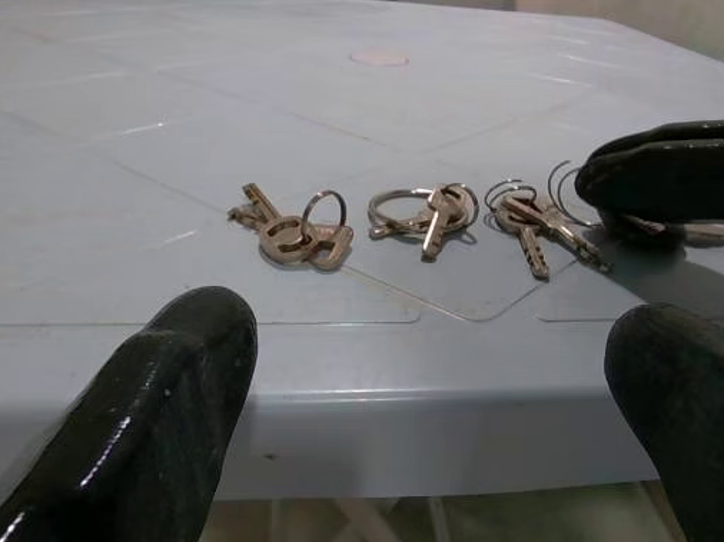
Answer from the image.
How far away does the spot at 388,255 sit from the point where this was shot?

0.218 m

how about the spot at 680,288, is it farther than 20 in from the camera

no

